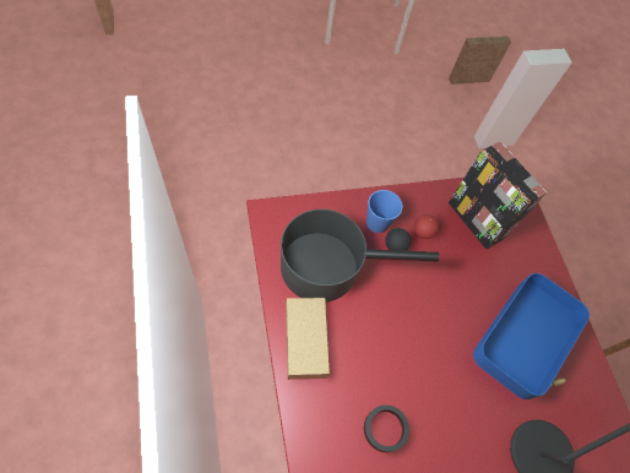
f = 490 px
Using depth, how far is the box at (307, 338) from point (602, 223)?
1.88 metres.
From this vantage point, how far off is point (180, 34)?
2.63 metres.
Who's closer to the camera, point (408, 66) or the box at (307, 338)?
The box at (307, 338).
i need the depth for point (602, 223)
2.32 metres.
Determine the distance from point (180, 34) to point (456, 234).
1.99 metres.
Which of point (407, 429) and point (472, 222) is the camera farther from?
Point (472, 222).
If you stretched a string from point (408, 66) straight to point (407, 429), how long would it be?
2.14 metres.
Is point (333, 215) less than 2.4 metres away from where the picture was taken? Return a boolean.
True
